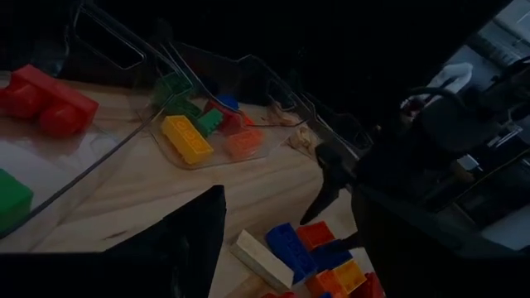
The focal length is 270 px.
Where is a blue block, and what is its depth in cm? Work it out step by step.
Location: (286, 245)
Endpoints: (275, 228), (306, 276)
Apparent span = √((306 − 275)² + (276 − 228)²) = 57 px
Actual span ≈ 6.7 cm
Depth = focal length × actual span ÷ apparent span = 270 × 6.7 ÷ 57 = 31.7 cm
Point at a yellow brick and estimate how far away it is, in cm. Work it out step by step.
Location: (194, 148)
Endpoints: (167, 117), (203, 160)
Apparent span = √((203 − 167)² + (160 − 117)²) = 56 px
Actual span ≈ 7.1 cm
Depth = focal length × actual span ÷ apparent span = 270 × 7.1 ÷ 56 = 34.2 cm
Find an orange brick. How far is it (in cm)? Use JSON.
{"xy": [315, 235], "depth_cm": 36.8}
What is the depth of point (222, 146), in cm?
38.7
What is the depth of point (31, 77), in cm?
24.9
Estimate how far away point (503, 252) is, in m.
0.06
